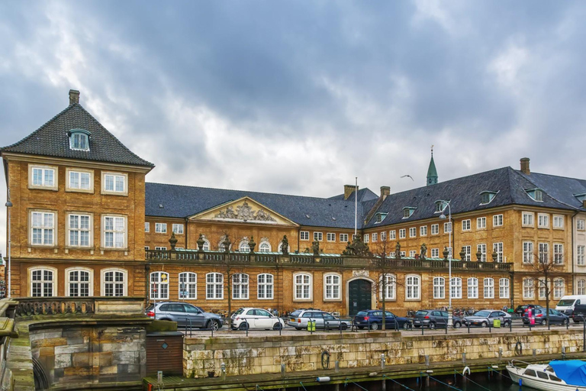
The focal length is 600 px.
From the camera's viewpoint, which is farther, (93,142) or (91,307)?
(93,142)

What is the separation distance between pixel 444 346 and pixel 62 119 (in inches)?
1212

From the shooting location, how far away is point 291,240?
70.4 m

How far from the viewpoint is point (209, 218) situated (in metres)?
64.9

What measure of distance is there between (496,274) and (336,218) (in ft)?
79.2

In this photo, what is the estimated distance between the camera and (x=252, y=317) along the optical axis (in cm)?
3391

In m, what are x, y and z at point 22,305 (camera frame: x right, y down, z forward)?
(-10.89, 4.44, 23.97)

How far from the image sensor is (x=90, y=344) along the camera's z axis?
25891 mm

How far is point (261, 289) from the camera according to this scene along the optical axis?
4644cm

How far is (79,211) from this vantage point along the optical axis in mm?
41281

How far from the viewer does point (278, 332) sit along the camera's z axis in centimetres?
3188

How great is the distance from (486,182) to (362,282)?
2209 centimetres

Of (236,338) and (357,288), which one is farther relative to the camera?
(357,288)

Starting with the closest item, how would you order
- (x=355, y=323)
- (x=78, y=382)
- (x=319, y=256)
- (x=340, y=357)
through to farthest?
(x=78, y=382)
(x=340, y=357)
(x=355, y=323)
(x=319, y=256)

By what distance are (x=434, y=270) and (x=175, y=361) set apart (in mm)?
32716

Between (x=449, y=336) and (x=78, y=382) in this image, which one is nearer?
(x=78, y=382)

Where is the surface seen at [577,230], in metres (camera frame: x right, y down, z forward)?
(30.02, 3.66, 62.72)

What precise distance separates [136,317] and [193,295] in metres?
17.2

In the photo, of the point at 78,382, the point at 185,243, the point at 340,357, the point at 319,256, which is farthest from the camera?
the point at 185,243

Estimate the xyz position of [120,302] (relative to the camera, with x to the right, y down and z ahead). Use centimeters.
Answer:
(-784, 483, 2700)

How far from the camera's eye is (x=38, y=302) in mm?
25031

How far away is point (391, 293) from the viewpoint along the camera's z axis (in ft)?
171

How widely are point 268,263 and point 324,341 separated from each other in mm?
17363
